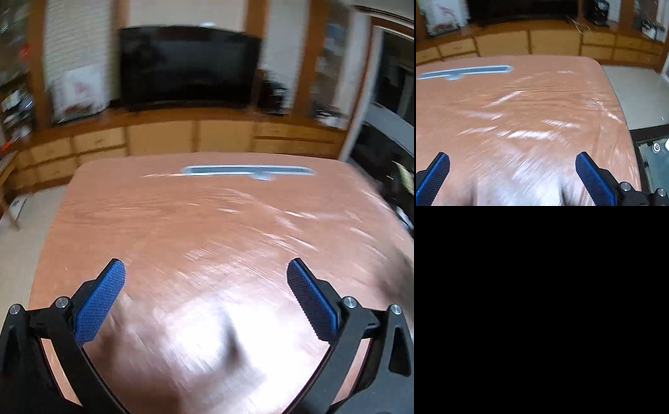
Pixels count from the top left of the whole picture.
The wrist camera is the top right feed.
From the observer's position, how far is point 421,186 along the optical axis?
53 millimetres

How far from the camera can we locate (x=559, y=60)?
0.343 meters

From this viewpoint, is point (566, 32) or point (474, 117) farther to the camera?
point (566, 32)

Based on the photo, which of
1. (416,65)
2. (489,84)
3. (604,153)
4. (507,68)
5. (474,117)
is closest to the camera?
(604,153)

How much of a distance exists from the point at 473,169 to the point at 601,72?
0.306 m

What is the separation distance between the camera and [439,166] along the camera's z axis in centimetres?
7.9

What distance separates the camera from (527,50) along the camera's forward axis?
5.258ft

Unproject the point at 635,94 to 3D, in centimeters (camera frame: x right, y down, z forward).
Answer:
(103.4, -10.5, 146.3)

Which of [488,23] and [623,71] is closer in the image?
[488,23]

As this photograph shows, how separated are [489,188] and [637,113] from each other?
1500 mm

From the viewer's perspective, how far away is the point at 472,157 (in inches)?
6.79

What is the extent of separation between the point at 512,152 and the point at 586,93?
163 mm

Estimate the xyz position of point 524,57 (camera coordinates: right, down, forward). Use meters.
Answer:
(-0.040, -0.106, 0.349)

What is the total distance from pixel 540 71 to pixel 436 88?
22.5 cm

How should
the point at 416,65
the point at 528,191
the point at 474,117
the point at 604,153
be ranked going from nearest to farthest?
1. the point at 528,191
2. the point at 604,153
3. the point at 474,117
4. the point at 416,65

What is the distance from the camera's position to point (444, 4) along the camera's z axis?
137.0cm

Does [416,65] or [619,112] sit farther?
[416,65]

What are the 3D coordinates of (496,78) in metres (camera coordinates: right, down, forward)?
(-0.091, -0.050, 0.291)

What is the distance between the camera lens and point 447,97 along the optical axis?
0.250m

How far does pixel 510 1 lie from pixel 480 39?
1.725ft

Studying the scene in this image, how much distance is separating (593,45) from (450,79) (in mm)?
1678

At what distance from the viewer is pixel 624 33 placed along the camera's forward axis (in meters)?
1.563

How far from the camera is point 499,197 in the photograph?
5.55 inches
